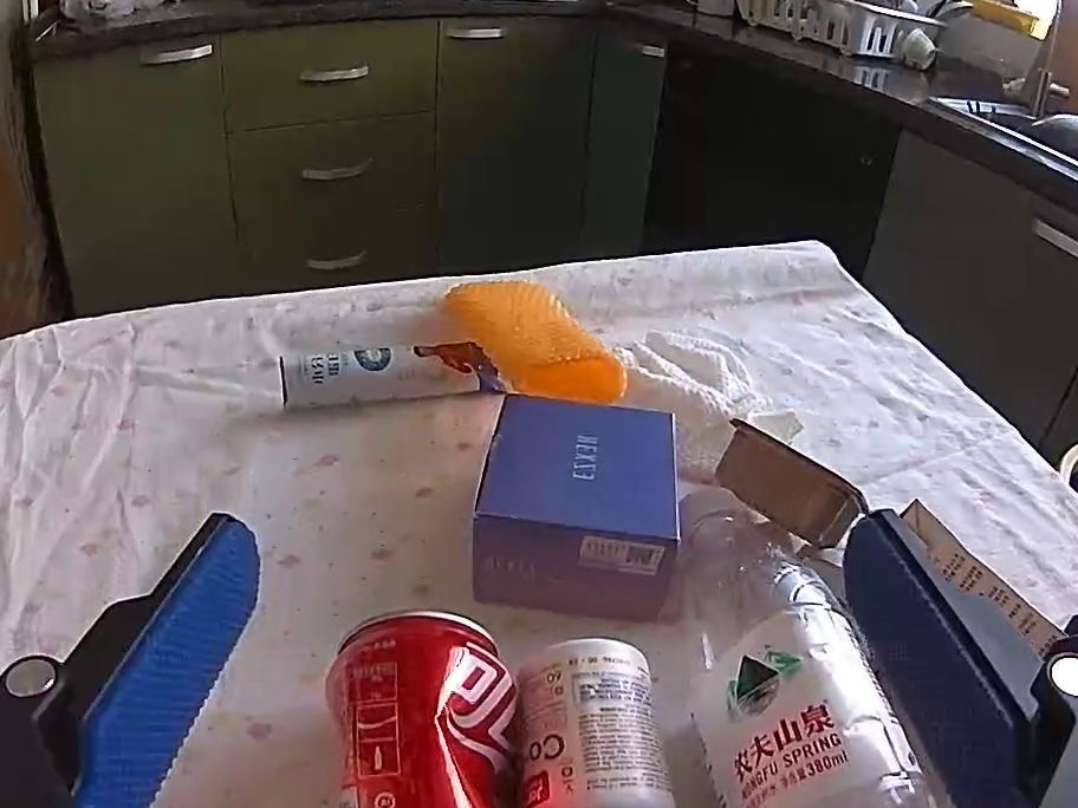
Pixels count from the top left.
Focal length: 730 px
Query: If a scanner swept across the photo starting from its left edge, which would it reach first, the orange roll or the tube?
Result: the tube
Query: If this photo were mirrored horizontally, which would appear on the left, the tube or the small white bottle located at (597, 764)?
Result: the small white bottle
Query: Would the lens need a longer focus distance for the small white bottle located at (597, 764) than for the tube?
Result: no
